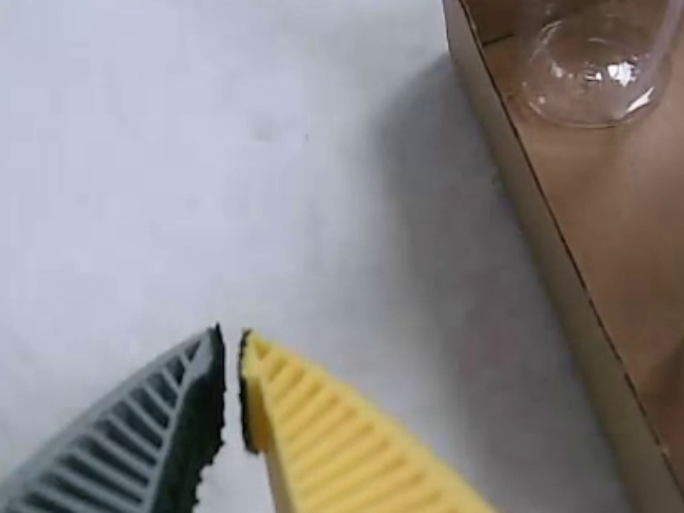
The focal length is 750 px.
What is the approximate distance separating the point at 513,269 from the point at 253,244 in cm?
7.1

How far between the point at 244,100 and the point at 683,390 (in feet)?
0.461

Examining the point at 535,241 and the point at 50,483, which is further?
the point at 535,241

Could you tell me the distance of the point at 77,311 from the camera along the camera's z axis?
0.212 metres

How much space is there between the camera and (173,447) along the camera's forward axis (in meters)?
0.106

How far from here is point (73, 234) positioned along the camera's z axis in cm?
22.2

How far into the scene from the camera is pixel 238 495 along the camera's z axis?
18.5 centimetres

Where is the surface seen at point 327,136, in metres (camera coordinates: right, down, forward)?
(-0.004, -0.036, 0.224)

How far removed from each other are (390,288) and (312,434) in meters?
0.098

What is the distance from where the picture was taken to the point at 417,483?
0.339 feet

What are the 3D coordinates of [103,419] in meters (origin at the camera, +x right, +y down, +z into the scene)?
(-0.035, 0.024, 0.111)

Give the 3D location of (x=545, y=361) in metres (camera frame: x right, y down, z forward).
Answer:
(0.050, 0.026, 0.196)

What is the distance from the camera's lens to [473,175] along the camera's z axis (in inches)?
8.43

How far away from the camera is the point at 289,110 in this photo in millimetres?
228

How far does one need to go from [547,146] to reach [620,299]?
0.148 feet

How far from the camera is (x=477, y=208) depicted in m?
0.211

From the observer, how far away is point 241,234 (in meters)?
0.216

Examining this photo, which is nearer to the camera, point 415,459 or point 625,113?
point 415,459

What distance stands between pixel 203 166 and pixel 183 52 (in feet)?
0.137
